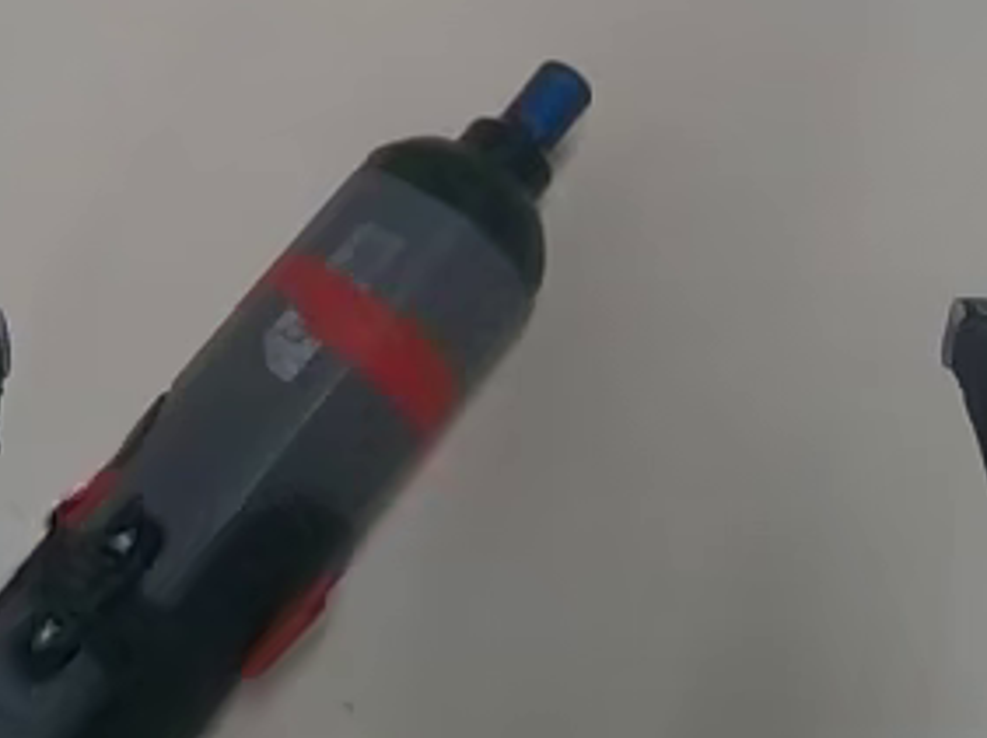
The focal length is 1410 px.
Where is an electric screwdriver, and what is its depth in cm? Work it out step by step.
Pixel: (201, 550)
Opposite edges: (106, 470), (302, 629)
Apparent size = sqrt((302 - 106)^2 + (629 - 470)^2) = 252 px
Physical size ≈ 3.4 cm
Distance = focal length * physical size / apparent size = 1410 * 3.4 / 252 = 19.0 cm
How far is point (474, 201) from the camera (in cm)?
20.4
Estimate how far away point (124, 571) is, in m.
0.18
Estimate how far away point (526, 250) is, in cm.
20.6
